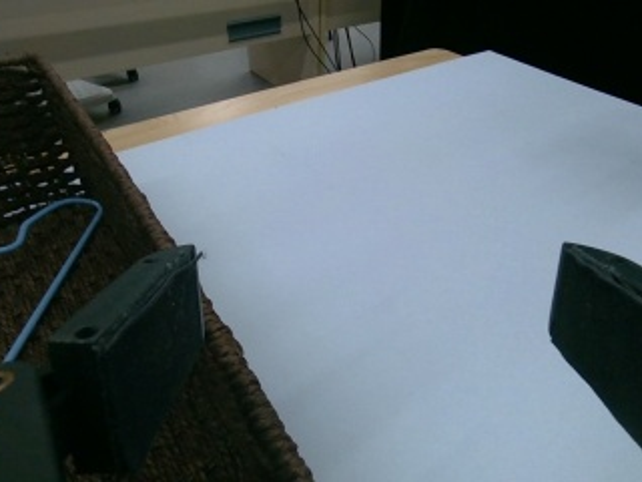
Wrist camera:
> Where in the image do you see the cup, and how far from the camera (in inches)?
I can't spot any cup.
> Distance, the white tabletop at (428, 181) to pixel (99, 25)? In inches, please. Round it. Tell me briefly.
Around 50 in, point to point.
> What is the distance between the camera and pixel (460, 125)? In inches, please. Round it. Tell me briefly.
Close to 19 in.
